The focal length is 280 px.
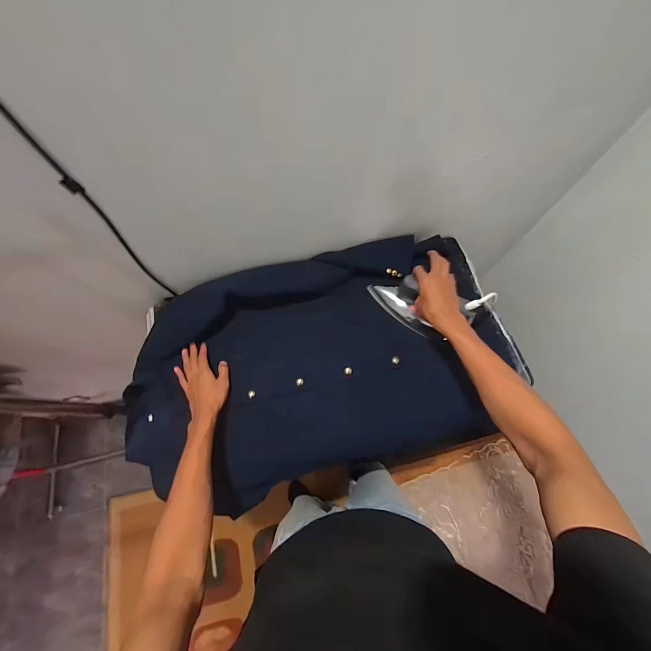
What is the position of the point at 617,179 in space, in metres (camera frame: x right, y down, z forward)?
(0.527, -0.263, 0.510)

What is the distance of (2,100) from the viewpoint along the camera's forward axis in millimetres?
289

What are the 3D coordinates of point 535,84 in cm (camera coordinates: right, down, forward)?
(45.5, -52.3, 61.3)

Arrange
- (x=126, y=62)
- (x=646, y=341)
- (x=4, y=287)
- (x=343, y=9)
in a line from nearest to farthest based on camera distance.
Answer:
(x=126, y=62) < (x=343, y=9) < (x=646, y=341) < (x=4, y=287)

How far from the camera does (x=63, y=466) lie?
1398 millimetres

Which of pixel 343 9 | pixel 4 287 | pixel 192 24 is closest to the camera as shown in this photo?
pixel 192 24

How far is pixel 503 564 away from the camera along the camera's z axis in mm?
847

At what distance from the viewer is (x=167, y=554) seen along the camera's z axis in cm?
35.6

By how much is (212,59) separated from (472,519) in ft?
4.148

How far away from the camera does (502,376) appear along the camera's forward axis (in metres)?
0.402

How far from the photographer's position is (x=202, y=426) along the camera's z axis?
50.2cm

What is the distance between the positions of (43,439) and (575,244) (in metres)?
2.360

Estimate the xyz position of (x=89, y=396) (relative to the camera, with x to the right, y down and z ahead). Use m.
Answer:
(-1.045, 0.316, 1.254)

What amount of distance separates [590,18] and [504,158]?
241mm

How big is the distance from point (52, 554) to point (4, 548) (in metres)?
0.186

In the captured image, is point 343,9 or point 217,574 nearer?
point 343,9

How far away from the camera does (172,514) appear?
39.4cm

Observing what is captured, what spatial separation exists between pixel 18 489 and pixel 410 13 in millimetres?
2138

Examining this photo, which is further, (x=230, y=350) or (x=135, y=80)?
(x=230, y=350)

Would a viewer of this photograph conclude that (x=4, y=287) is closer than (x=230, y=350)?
No

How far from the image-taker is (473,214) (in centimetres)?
77.4

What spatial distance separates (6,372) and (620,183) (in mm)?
1611

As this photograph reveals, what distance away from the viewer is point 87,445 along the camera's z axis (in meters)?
1.435
